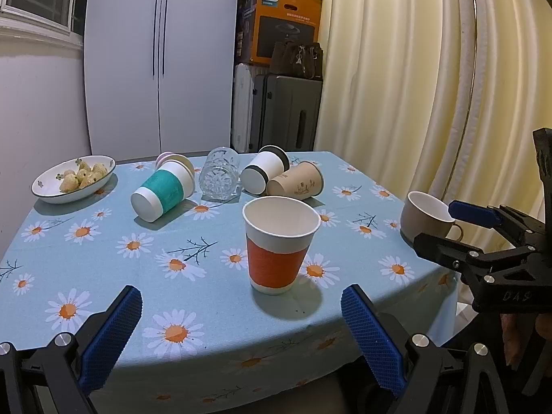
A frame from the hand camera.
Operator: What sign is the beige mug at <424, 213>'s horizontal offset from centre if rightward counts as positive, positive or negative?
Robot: Positive.
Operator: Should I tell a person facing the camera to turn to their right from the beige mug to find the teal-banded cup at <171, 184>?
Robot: Yes.
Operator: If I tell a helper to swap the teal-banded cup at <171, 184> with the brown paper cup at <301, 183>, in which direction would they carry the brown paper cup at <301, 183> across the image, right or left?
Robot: Left.
